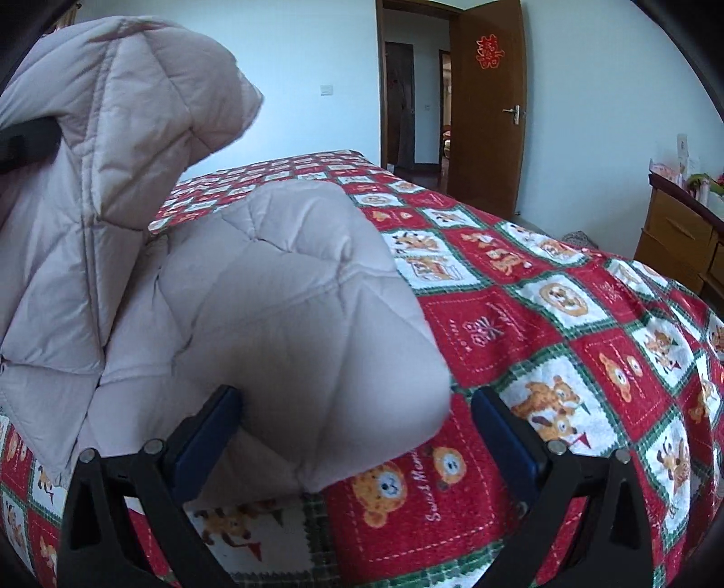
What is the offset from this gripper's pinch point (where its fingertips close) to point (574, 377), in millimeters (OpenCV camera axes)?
(142, 8, 5)

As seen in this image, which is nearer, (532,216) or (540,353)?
(540,353)

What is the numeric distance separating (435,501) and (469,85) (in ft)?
9.010

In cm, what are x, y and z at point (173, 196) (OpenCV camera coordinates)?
(-63.7, -40.0, 76.8)

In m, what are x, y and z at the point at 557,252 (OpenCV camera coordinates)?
(0.258, -0.073, 0.277)

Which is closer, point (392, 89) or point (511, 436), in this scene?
point (511, 436)

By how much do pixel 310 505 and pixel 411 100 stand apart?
4325mm

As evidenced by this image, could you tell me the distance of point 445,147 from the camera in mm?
3603

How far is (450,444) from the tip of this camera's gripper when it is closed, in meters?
0.066

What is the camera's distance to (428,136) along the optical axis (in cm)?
345.0

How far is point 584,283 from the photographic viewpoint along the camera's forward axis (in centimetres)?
21.9

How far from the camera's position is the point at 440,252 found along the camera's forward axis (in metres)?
0.307

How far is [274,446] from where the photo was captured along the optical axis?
0.108m

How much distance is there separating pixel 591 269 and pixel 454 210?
26.5 cm

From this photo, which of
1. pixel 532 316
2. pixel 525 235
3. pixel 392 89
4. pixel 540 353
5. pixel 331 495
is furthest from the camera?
pixel 392 89

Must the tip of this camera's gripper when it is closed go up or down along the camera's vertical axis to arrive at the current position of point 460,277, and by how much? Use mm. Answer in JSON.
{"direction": "up", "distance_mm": 68}

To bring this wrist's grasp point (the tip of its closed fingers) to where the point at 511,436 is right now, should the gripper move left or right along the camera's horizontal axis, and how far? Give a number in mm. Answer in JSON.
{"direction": "right", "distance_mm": 49}

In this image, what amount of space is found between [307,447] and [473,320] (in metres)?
0.167

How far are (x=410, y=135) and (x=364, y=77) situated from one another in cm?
195.9

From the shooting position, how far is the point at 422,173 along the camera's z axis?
3.581 m

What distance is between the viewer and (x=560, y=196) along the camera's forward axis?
135.6 cm

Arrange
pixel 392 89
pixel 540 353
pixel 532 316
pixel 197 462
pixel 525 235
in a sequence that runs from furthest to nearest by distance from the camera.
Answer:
1. pixel 392 89
2. pixel 525 235
3. pixel 532 316
4. pixel 540 353
5. pixel 197 462

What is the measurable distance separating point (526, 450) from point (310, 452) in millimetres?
86

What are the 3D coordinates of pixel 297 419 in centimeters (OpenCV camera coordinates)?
(-2.4, 4.7, 11.0)

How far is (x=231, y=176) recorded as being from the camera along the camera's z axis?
35.47 inches

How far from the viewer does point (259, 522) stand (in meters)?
0.103

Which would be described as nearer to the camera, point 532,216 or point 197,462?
point 197,462
